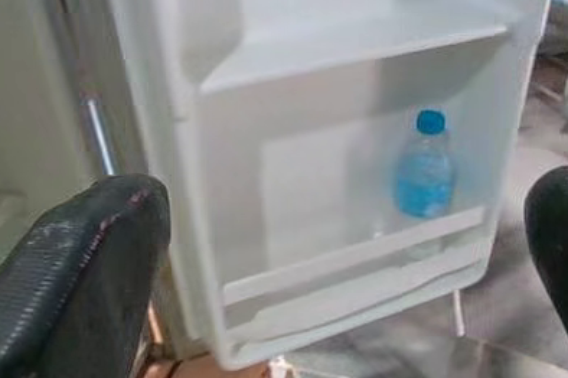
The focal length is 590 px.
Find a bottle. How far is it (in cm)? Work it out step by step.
Position in the image: (427, 173)
Edge pixels: (398, 160), (454, 168)
Span in the image = √((454 - 398)² + (168 - 160)²) = 57 px
Physical span ≈ 6.5 cm
Depth = focal length × physical span / span in the image = 590 × 6.5 / 57 = 67.3 cm
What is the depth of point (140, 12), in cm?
41.8
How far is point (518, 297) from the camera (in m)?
1.122
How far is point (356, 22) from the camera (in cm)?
55.3
